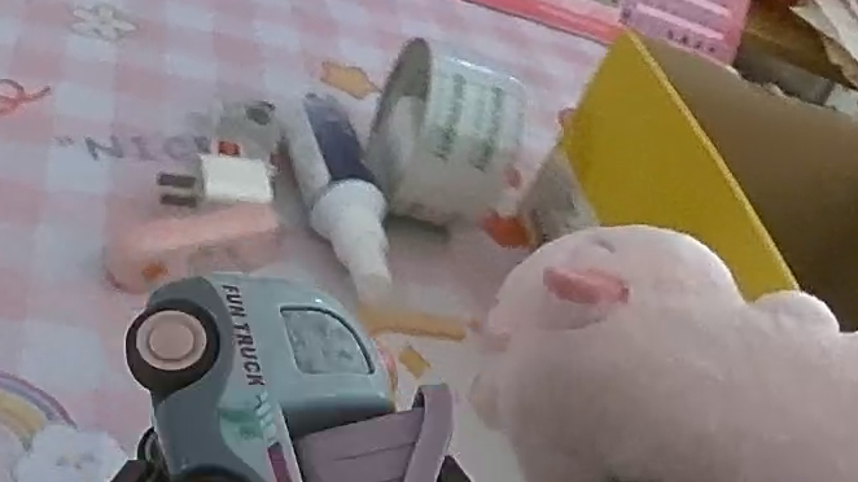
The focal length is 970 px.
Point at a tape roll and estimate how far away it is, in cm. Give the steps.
Position in the image: (449, 122)
Edges: (418, 220), (472, 56)
Size in the image = sqrt((472 - 418)^2 + (220 - 56)^2) = 173 px
Actual size: about 7.7 cm
Depth = focal length * actual size / size in the image = 970 * 7.7 / 173 = 43.2 cm
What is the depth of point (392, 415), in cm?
14.0
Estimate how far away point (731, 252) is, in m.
0.33
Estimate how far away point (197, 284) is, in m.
0.14
